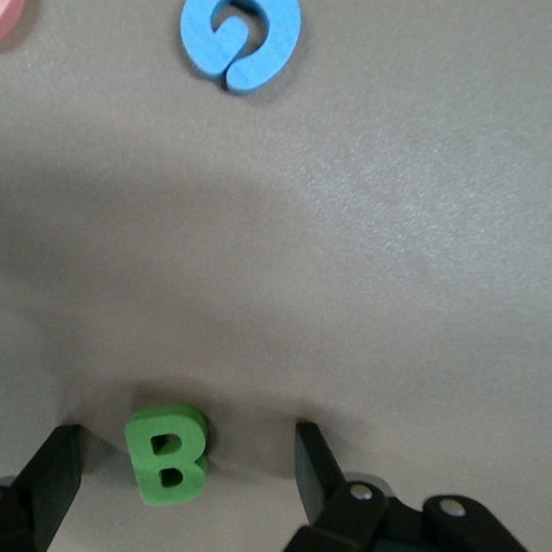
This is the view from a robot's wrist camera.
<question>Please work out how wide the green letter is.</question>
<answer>Around 2.3 cm, I'd say.</answer>
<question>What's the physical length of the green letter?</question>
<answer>It's 3.2 cm long.</answer>
